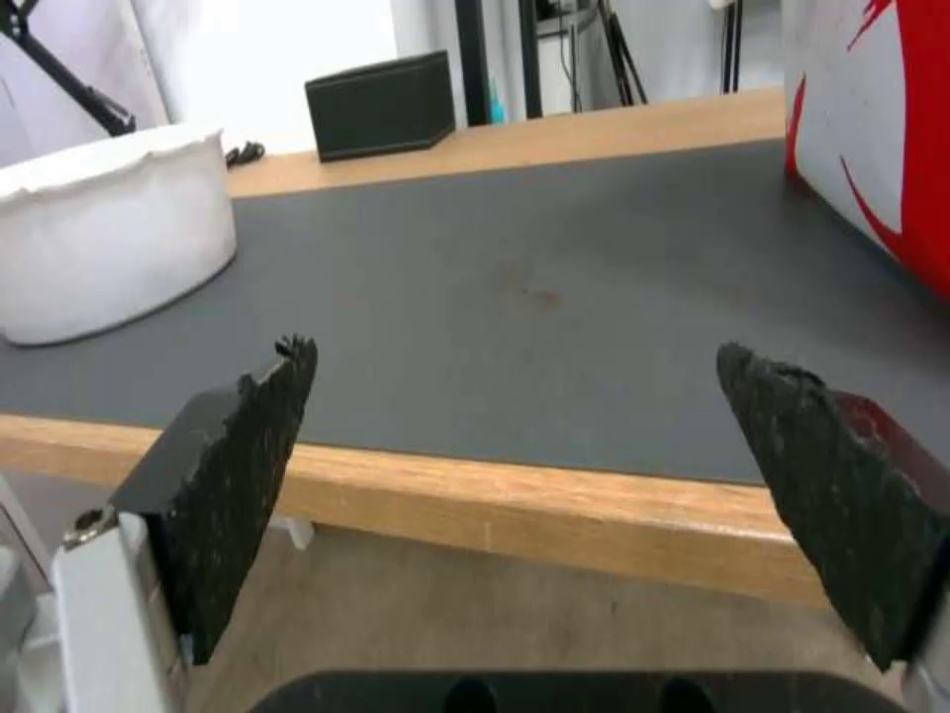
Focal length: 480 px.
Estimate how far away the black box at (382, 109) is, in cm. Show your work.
Physical span ~ 22.6 cm
Endpoints: (313, 124), (452, 95)
Span in the image = sqrt((452 - 313)**2 + (124 - 95)**2) = 142 px
Depth = focal length * physical span / span in the image = 480 * 22.6 / 142 = 76.4 cm
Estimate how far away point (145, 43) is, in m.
0.958
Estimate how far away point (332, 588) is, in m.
1.177
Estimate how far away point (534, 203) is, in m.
0.462
